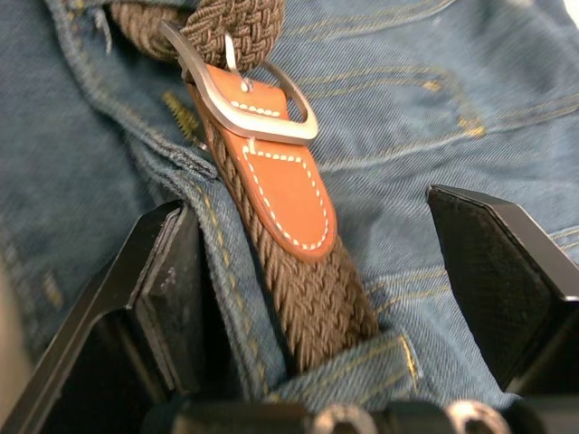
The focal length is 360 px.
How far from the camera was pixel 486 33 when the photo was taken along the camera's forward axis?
0.578 feet

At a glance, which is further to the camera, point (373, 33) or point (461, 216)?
point (373, 33)

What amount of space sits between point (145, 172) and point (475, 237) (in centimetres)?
7.9

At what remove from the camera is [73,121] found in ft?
0.304

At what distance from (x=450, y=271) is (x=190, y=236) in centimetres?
6.3

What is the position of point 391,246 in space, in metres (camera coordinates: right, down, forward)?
(0.032, 0.011, 0.112)

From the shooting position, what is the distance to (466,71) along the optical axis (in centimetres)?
16.6

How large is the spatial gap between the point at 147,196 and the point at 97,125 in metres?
0.026

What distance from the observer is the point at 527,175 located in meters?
0.149

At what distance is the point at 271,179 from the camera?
0.286ft

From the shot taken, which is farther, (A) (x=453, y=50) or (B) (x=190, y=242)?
(A) (x=453, y=50)

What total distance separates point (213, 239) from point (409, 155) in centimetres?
8.6

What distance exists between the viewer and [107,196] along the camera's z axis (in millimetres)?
87

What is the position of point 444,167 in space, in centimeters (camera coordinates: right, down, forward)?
(5.9, -1.7, 13.4)

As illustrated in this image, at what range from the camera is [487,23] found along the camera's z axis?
0.176 m

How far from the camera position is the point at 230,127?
0.277ft

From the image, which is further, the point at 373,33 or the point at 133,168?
the point at 373,33
